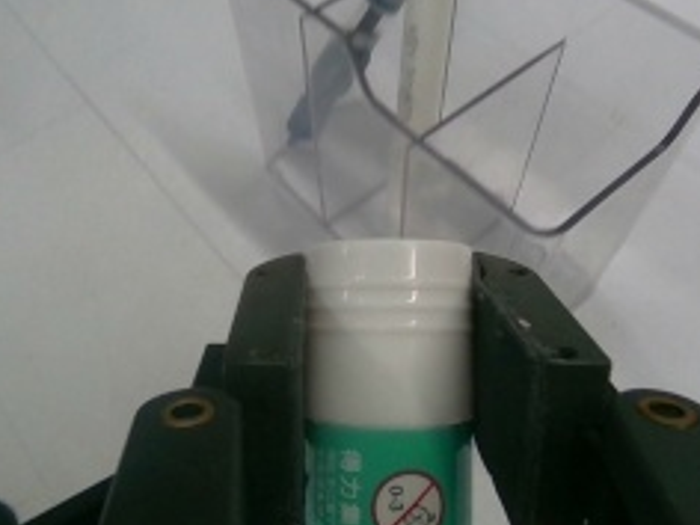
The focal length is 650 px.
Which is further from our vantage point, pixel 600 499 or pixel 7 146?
pixel 7 146

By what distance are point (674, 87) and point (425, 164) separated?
64 mm

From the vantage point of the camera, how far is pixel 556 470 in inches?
2.86

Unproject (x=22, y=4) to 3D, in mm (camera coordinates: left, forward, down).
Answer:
(169, 327, -133)

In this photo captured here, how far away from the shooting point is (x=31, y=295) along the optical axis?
23.7 cm

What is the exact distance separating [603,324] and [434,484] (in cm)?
16.4

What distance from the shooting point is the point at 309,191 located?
253mm

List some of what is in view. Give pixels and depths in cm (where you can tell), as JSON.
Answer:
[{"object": "clear organizer", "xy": [473, 111]}, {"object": "toothbrush", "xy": [419, 19], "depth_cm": 18.5}]

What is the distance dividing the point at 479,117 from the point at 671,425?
0.406 feet

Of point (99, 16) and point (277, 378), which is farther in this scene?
point (99, 16)

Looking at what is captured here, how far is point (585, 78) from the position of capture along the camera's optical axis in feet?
0.594

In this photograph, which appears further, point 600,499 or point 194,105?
point 194,105

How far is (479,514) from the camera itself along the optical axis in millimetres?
194

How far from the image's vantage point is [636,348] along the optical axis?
0.721ft

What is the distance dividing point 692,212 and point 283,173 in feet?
0.519

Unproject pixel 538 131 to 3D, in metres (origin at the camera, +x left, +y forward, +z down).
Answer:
(-0.059, 0.206, -0.041)

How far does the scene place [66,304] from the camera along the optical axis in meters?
0.235

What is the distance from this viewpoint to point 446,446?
8.3cm
